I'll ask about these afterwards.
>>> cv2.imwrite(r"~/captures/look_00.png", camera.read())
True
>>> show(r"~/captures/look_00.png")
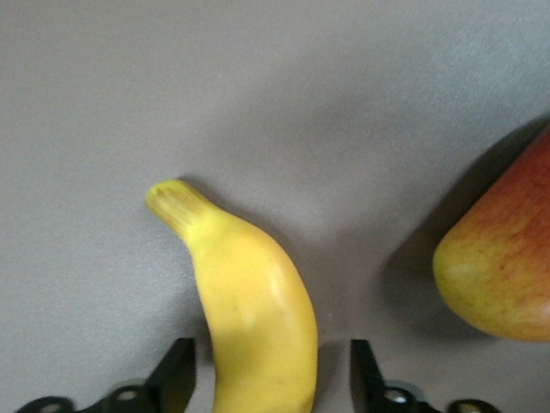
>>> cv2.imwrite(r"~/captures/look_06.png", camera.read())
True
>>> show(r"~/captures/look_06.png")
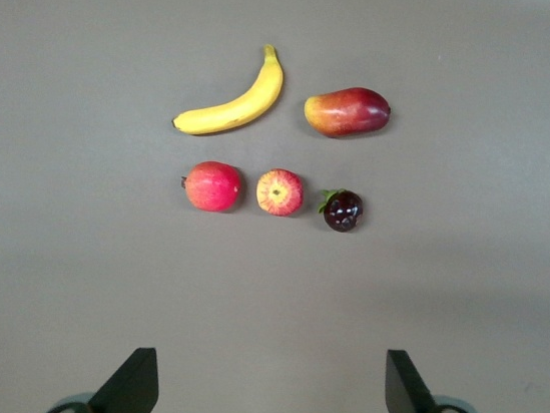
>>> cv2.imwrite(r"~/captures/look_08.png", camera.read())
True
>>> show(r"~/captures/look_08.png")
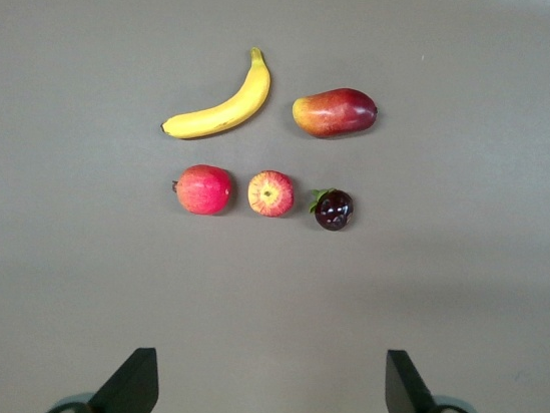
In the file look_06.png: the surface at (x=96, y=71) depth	65 cm.
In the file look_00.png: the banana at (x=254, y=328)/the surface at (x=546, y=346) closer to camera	The banana at (x=254, y=328).
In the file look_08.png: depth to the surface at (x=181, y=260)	65 cm.
